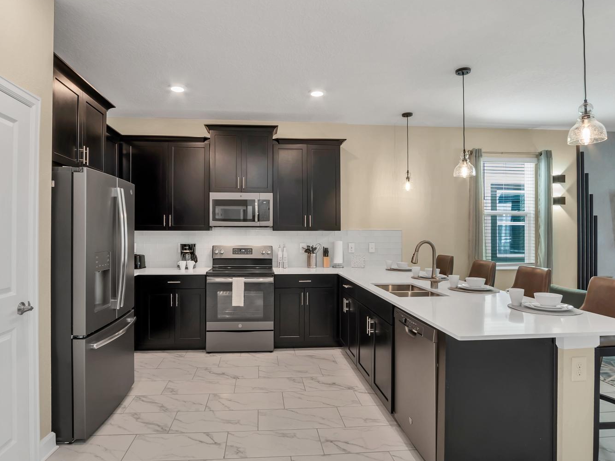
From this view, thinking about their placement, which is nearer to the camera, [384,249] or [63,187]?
[63,187]

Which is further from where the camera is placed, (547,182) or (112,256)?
(547,182)

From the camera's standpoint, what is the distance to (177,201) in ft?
15.6

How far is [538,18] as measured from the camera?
2.66 meters

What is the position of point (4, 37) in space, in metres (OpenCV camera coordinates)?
(-1.53, -0.98, 1.93)

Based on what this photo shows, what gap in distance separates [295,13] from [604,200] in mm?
5416

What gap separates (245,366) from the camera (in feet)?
13.1

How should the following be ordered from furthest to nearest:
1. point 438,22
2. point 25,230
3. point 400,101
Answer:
point 400,101, point 438,22, point 25,230

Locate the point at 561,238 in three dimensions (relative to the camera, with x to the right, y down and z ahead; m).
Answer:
(3.57, 0.11, 5.67)

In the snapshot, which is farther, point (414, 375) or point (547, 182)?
point (547, 182)

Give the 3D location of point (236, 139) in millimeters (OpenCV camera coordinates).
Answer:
(-873, -1108, 4760)

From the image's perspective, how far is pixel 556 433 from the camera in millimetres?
2079

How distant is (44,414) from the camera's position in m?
2.32

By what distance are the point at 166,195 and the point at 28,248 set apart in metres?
2.67

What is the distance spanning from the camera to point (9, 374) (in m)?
1.98

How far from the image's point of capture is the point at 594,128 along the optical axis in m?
2.27

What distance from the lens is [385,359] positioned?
2.95 meters

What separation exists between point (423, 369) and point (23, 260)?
7.53ft

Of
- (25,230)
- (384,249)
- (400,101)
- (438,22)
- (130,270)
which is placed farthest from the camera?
(384,249)

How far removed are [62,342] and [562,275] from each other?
239 inches

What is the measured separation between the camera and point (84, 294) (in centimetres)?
246

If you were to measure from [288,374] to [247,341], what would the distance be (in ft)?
2.80

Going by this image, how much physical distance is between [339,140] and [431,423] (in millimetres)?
3531
